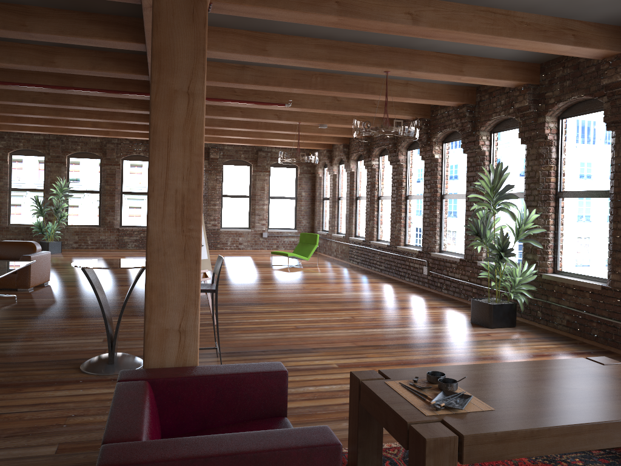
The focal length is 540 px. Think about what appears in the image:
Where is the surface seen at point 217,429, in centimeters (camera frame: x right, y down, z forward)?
(-46, 110, 267)

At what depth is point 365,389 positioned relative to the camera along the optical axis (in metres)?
2.78

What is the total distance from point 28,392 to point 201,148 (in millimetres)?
2577

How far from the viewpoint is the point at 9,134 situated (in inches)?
586

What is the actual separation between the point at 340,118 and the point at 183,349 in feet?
27.7

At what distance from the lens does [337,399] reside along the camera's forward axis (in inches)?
161

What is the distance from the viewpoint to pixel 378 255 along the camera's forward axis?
12.0m

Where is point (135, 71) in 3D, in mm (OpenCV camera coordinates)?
(-2286, -1787, 7018)

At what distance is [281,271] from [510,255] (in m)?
6.19

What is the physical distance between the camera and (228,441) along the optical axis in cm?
198

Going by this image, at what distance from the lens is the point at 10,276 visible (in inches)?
333

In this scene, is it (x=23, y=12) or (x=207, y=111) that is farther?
(x=207, y=111)

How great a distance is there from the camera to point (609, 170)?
6130 millimetres

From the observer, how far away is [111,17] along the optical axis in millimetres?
5556

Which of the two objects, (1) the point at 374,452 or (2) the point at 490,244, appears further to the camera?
(2) the point at 490,244

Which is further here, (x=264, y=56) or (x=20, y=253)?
(x=20, y=253)

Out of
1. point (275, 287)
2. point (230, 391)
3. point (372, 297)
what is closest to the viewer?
point (230, 391)

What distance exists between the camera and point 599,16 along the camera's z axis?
206 inches

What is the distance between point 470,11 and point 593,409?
373cm

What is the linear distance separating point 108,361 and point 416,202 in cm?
735

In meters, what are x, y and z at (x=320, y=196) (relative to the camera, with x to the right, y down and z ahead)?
(0.31, -0.37, 16.82)

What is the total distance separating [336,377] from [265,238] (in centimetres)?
1238

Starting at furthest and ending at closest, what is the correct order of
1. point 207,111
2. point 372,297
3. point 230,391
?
point 207,111
point 372,297
point 230,391
